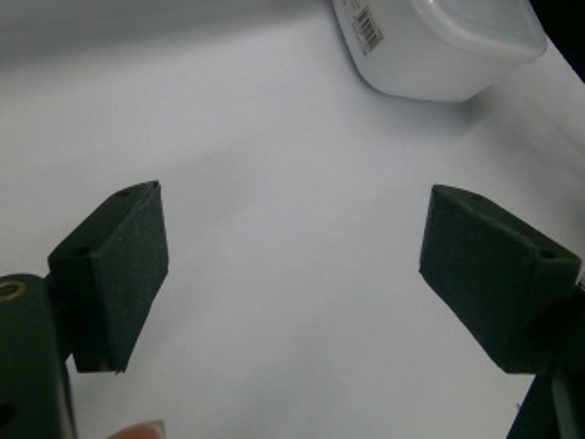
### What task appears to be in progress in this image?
An open gripper is being held over a white surface near a white container, with no object in its grasp.

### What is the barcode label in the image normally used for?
Scanning to identify a product

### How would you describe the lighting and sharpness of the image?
Dim and slightly soft

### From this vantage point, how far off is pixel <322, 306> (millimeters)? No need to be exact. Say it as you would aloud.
one hundred eighty-eight millimetres

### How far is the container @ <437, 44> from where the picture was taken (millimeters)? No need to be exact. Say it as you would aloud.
two hundred twenty-four millimetres

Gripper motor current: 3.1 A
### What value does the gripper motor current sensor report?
3.1 A

